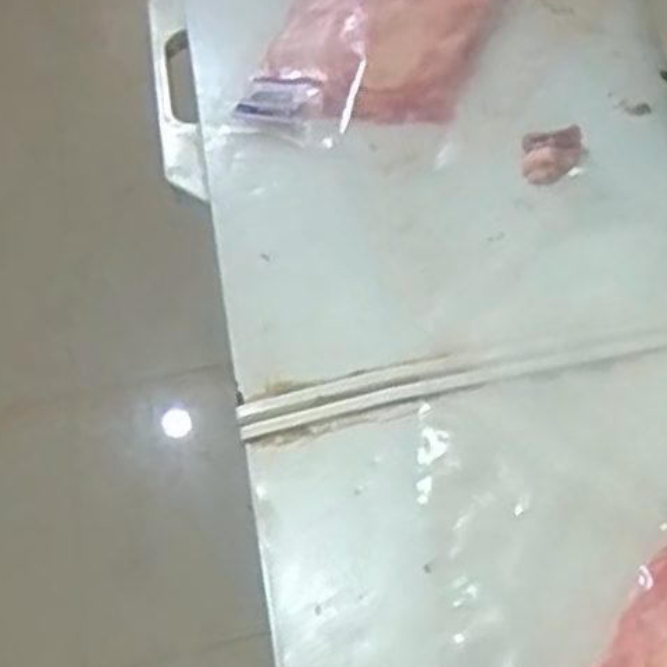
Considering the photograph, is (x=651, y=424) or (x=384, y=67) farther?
(x=384, y=67)

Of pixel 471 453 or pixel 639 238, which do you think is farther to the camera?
pixel 639 238

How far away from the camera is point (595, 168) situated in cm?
69.2

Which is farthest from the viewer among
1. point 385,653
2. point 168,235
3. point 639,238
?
point 168,235

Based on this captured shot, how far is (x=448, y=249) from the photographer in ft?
2.189

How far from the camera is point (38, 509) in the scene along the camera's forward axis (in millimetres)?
2080

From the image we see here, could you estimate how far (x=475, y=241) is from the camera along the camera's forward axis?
26.22 inches

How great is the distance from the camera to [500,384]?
58.2cm

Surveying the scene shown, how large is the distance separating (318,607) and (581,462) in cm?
17.3

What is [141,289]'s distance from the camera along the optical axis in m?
2.048

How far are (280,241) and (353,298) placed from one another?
3.33 inches

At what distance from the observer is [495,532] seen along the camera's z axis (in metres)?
0.518

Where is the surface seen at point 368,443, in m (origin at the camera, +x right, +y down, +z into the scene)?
(0.022, 0.067, 0.569)

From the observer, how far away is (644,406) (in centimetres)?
55.9

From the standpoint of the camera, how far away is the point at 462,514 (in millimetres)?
528

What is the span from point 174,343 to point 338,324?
1.411 meters

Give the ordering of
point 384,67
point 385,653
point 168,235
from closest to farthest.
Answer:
point 385,653 < point 384,67 < point 168,235

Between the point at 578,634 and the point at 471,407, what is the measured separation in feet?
0.512

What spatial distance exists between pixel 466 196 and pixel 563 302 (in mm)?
123

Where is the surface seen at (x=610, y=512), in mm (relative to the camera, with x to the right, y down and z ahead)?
(157, 101, 518)

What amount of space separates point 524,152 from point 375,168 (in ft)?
0.367

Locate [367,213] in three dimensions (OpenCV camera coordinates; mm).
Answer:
(26, -87, 702)

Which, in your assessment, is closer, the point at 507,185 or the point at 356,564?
the point at 356,564
